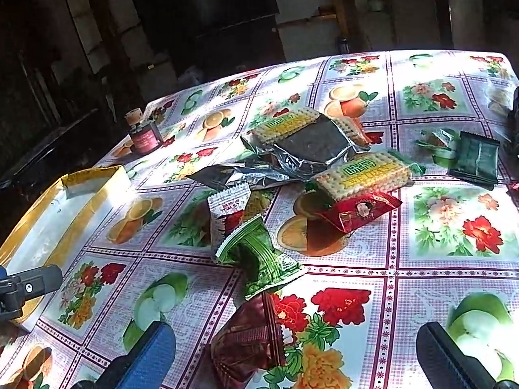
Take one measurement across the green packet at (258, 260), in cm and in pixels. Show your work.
Physical size ≈ 5.6 cm
Edges: (235, 229), (279, 288)
Size in pixels = √((279 − 235)² + (288 − 229)²) = 74 px
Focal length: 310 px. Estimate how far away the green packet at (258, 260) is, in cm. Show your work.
Depth = focal length × physical size / size in pixels = 310 × 5.6 / 74 = 23.5 cm
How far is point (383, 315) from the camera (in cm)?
19.0
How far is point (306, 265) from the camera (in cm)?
23.7
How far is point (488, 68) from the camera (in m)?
0.39
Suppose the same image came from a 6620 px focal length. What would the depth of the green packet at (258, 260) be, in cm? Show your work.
Depth = focal length × physical size / size in pixels = 6620 × 5.6 / 74 = 501.0 cm
